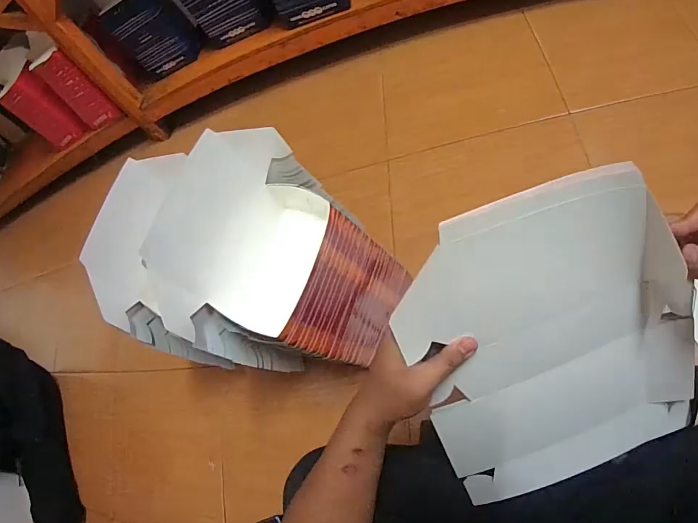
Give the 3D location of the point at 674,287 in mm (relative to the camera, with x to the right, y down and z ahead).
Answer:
(299, 32, 333)

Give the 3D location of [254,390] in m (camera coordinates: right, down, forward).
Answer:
(-0.194, 0.259, 0.857)

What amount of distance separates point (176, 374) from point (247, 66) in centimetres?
83.7

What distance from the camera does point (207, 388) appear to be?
88.9cm

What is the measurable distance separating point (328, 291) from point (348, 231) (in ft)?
0.254

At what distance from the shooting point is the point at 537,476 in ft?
1.408

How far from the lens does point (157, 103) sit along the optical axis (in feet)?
4.321

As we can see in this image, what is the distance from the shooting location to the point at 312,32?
104.9 centimetres

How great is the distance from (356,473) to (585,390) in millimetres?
238

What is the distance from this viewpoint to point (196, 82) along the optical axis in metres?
1.264

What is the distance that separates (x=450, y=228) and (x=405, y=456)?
0.251 m

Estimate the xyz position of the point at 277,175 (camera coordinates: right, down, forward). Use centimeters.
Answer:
(-9.6, -11.2, 57.9)

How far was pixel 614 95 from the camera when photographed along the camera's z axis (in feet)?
2.519

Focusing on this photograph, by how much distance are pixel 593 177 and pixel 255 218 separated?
1.352 ft

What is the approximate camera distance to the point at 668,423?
398mm

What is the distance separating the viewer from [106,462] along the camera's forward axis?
0.938m

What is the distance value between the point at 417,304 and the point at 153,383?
855 millimetres

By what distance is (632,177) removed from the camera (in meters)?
0.284
